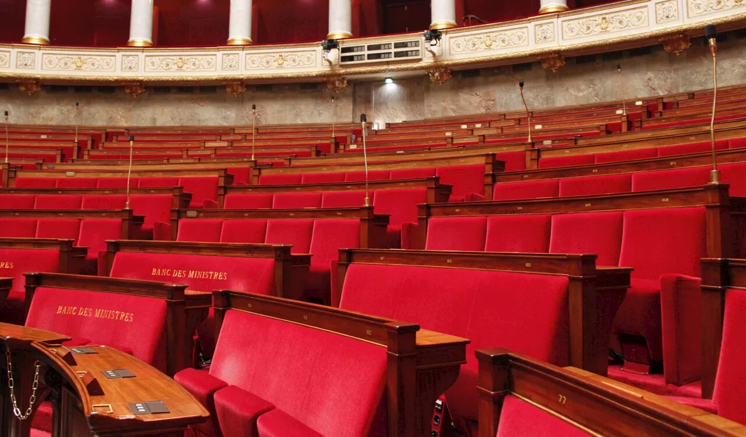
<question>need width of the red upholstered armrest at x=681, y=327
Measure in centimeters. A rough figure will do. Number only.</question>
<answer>18</answer>
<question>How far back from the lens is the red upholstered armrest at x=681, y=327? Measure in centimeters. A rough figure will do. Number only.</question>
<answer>434</answer>
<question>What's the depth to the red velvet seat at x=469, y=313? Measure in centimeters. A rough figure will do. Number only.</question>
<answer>436</answer>
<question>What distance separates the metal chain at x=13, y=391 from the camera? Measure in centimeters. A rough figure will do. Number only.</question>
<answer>458</answer>
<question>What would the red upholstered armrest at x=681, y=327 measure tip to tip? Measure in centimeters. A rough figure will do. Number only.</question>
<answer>53</answer>
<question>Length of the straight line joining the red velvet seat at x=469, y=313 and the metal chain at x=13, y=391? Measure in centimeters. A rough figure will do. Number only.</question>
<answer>240</answer>
